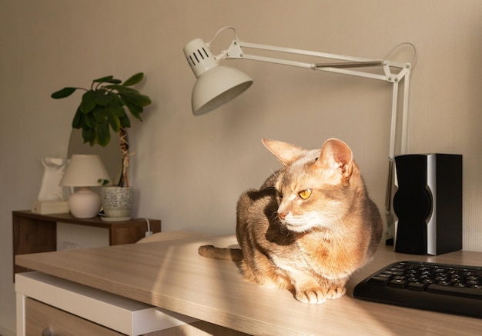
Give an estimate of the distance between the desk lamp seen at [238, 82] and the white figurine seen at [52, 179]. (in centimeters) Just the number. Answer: 143
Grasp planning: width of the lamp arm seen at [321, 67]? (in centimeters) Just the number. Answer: 4
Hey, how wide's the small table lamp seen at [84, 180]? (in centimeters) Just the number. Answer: 22
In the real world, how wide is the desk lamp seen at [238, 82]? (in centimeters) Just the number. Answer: 48
